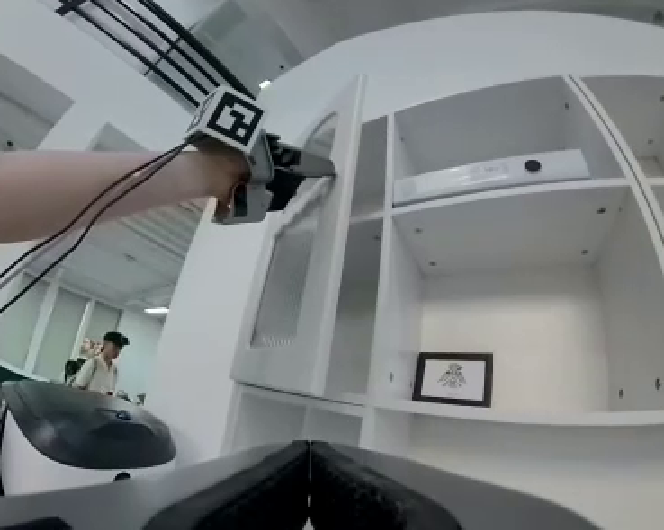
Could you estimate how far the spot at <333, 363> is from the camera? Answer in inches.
25.1 in

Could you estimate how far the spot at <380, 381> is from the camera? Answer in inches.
13.7 in

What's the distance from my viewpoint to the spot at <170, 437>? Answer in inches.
26.3 in

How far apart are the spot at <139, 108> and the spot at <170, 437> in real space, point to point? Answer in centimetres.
171.4 cm

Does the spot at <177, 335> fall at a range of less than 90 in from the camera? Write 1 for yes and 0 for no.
1

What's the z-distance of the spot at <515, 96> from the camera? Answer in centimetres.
50.0 cm

